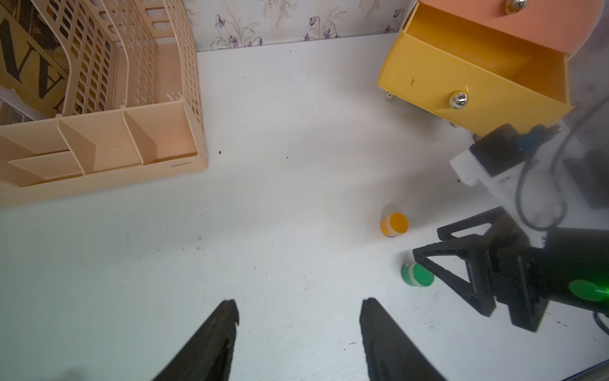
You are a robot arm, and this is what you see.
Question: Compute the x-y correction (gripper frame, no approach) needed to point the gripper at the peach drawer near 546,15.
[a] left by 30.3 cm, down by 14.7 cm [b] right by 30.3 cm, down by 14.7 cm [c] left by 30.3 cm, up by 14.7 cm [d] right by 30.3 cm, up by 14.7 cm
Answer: [d]

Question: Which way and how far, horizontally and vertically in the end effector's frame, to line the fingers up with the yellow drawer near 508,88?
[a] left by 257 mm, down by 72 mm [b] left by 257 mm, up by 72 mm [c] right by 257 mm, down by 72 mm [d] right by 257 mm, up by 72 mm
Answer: [d]

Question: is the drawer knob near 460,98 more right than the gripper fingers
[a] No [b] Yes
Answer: [b]

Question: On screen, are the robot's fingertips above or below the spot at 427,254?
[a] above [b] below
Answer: [b]

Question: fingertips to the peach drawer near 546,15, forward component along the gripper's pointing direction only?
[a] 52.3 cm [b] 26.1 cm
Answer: [b]

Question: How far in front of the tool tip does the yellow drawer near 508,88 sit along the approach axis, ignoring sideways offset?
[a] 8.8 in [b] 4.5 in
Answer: [a]

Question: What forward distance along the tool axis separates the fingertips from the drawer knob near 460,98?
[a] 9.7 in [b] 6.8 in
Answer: [a]

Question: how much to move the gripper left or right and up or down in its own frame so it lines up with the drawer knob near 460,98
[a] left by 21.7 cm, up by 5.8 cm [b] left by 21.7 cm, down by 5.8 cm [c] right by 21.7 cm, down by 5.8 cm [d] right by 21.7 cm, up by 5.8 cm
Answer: [d]

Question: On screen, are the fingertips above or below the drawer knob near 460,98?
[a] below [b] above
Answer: [a]

